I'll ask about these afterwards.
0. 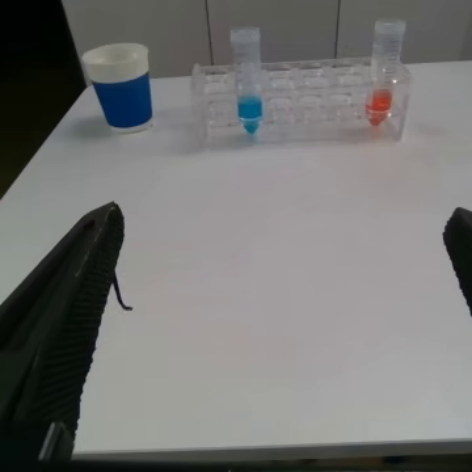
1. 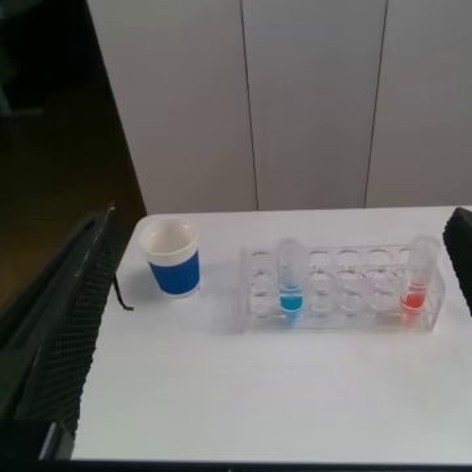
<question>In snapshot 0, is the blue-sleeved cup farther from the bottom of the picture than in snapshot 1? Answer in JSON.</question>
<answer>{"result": "yes"}</answer>
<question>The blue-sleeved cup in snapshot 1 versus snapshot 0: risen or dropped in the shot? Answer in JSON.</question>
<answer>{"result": "dropped"}</answer>
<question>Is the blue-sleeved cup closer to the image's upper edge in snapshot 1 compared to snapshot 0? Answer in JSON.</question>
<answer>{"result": "no"}</answer>
